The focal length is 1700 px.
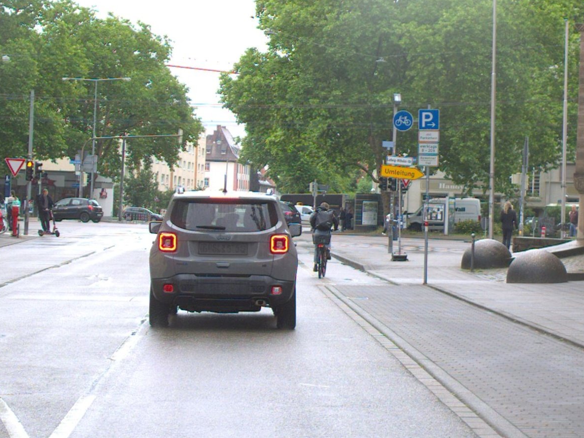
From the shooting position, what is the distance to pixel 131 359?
1608 cm

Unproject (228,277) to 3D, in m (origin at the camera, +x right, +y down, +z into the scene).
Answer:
(-0.74, 0.67, 19.74)

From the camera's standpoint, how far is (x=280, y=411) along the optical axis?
12.4 m

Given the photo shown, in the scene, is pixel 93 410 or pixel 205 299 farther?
pixel 205 299

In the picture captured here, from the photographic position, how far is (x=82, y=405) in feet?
40.6

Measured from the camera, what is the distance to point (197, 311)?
20.7 metres

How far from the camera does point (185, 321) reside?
20.3 m

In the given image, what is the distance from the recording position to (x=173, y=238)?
19.8m

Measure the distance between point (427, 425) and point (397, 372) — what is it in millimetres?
3538

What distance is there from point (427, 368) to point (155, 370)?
2551mm

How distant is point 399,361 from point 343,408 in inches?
161

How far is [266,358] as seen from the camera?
54.2 ft

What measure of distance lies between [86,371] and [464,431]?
4641mm

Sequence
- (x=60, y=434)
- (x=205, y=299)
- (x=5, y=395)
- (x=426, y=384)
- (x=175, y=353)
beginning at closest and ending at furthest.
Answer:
(x=60, y=434) < (x=5, y=395) < (x=426, y=384) < (x=175, y=353) < (x=205, y=299)

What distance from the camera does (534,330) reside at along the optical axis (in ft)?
70.6

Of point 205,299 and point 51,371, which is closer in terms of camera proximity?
point 51,371

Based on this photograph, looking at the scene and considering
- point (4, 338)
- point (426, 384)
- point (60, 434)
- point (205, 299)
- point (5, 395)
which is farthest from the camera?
point (205, 299)

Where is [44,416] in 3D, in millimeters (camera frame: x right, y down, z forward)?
(-1727, 1374, 11840)

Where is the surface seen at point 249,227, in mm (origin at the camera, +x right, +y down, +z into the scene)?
(-489, 93, 19773)

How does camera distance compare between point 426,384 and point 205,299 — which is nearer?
point 426,384

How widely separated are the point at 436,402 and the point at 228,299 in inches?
273

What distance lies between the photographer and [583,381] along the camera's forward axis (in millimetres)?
15042

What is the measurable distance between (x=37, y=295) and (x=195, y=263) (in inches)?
279
